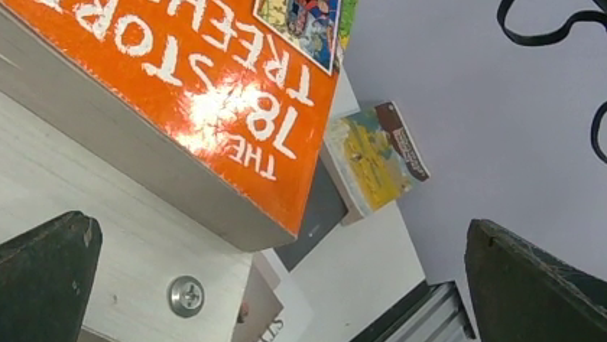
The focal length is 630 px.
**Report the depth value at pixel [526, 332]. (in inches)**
That's 4.3 in.

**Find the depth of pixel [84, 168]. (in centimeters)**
It's roughly 16.8 cm from the lens.

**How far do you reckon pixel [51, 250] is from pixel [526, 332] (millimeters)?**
My estimate is 91 mm.

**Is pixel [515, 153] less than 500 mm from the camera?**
No

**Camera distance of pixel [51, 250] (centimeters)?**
Somewhere near 12.3 cm.

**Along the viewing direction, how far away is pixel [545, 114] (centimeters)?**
It's roughly 80.4 cm from the lens.

